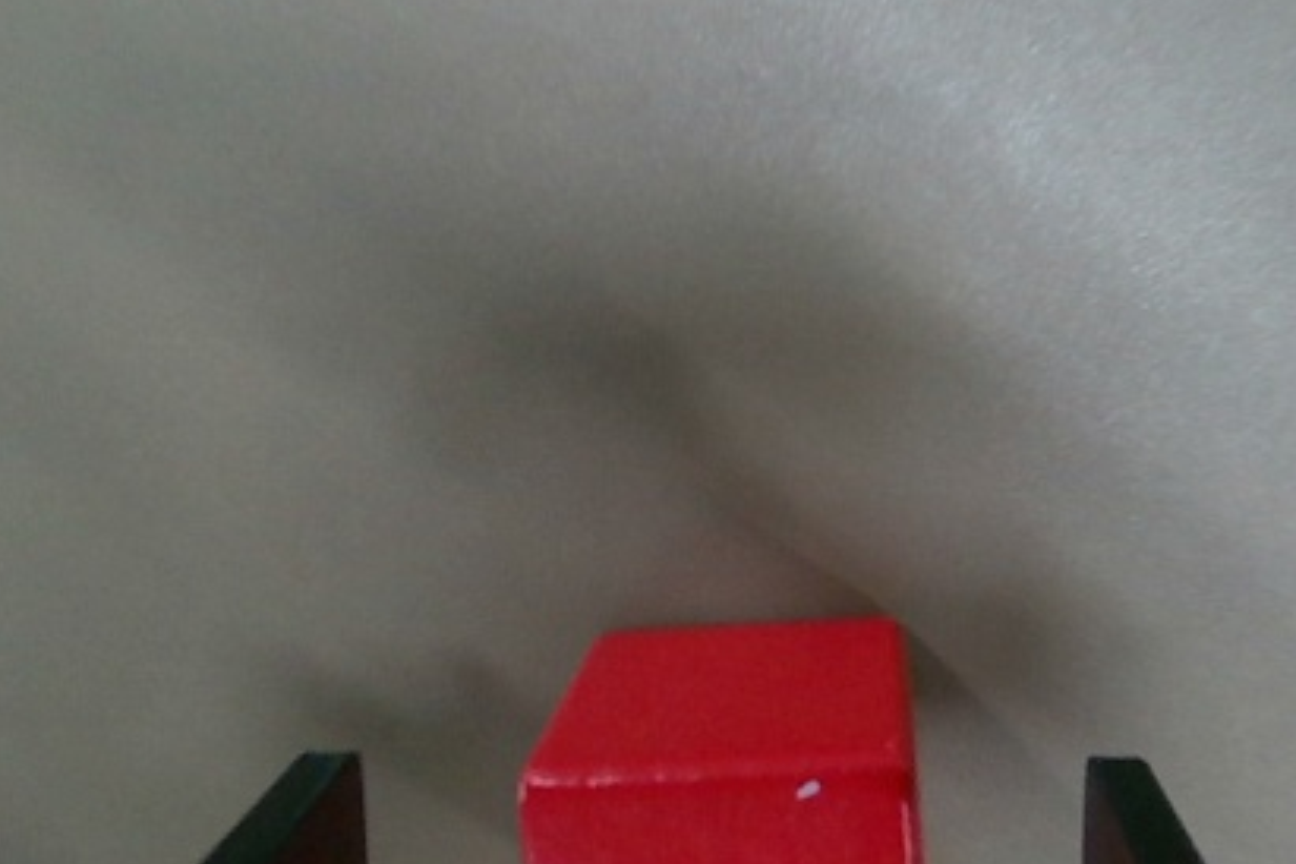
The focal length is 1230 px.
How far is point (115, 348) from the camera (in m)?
0.192
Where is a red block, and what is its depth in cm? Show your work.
Pixel: (720, 815)
Edges: (526, 862), (920, 840)
Span in the image = √((920 - 526)² + (862 - 840)²) = 395 px
Actual span ≈ 4.9 cm
Distance = focal length · actual span / span in the image = 1230 · 4.9 / 395 = 15.3 cm
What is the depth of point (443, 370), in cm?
19.0
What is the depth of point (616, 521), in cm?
19.2
